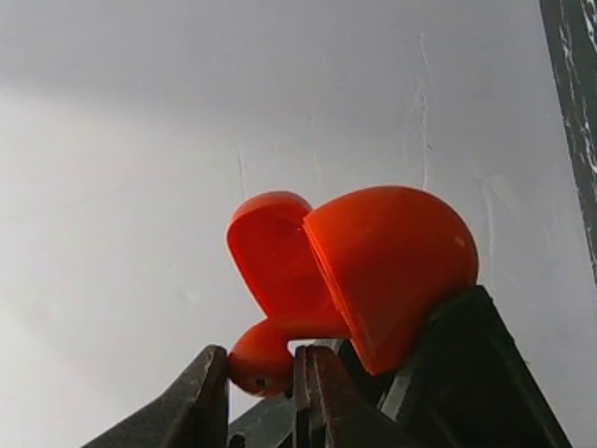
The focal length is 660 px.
point <233, 281> depth estimate (centimetres): 71
point <562, 56> depth estimate (centimetres): 60
point <9, 395> depth estimate (centimetres): 74
point <576, 229> depth estimate (centimetres): 66
point <440, 94> depth estimate (centimetres): 68
point <549, 267> depth estimate (centimetres): 67
point <166, 10> z-depth (centimetres): 72
